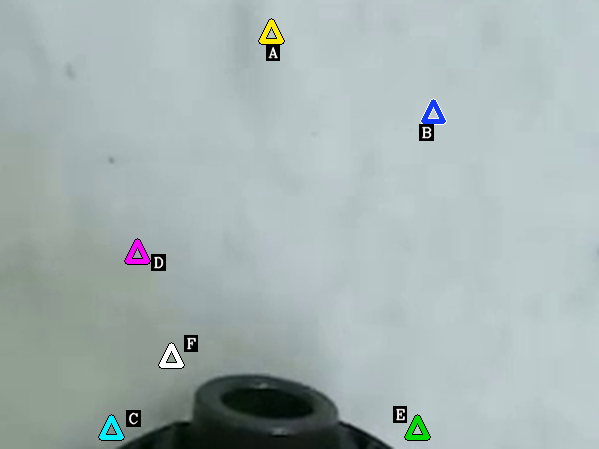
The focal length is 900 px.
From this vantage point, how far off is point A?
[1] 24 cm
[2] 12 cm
2
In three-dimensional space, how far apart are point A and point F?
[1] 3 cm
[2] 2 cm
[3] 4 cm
3
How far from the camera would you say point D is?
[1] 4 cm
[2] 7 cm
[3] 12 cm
3
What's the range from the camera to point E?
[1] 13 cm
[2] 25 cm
1
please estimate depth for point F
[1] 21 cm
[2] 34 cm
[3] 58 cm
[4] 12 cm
4
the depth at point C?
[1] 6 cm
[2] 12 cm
2
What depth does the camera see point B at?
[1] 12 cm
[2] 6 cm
1
